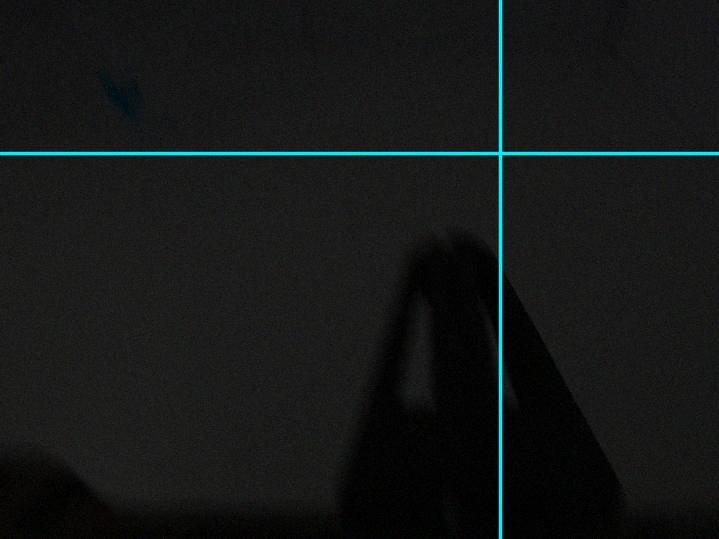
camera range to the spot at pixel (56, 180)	18.4 inches.
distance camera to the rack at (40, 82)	21.4 inches.
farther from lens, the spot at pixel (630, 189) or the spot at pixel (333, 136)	The spot at pixel (333, 136).
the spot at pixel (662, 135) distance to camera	19.5 inches.
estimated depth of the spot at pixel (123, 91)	19.8 inches.
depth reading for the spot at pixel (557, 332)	11.9 inches.
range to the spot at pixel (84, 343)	12.7 inches.
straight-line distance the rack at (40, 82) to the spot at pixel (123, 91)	4.4 inches.
